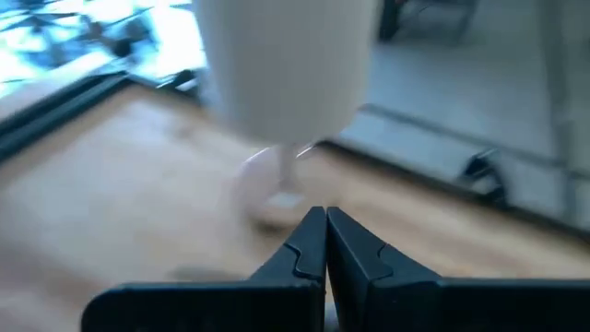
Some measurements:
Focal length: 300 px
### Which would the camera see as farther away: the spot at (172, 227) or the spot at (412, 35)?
the spot at (412, 35)

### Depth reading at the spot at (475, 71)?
approximately 8.2 feet

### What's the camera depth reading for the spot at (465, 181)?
approximately 1.4 feet

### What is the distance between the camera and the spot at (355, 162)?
approximately 1.6 feet

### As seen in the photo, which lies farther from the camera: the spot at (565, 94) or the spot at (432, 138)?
the spot at (565, 94)

